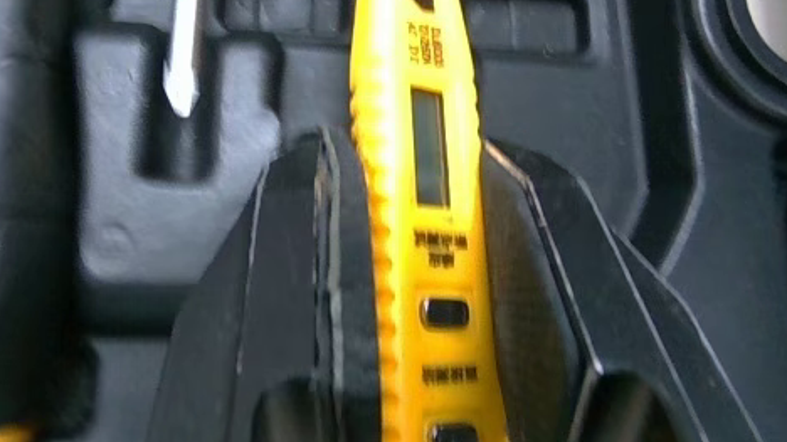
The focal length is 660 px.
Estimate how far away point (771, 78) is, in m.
0.119
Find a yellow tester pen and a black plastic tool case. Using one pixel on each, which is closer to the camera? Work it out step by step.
Yellow tester pen: pixel (411, 64), depth ≈ 9.6 cm
Black plastic tool case: pixel (750, 173), depth ≈ 11.7 cm
Compare the depths: 9.6 < 11.7
Closer: yellow tester pen
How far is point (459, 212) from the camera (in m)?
0.090
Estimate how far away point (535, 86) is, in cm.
11.9
